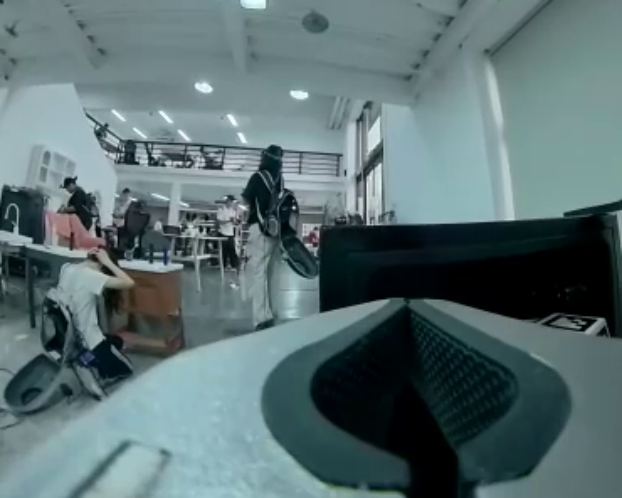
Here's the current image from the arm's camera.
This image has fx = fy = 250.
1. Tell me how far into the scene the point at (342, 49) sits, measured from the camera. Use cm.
roughly 205.2 centimeters
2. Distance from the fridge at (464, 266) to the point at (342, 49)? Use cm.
roughly 272.4 centimeters
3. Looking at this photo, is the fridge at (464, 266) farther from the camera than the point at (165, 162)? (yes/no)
no
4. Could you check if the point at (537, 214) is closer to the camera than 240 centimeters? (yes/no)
yes
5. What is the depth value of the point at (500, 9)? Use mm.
roughly 896 millimeters
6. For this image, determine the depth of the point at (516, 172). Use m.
roughly 1.295 meters
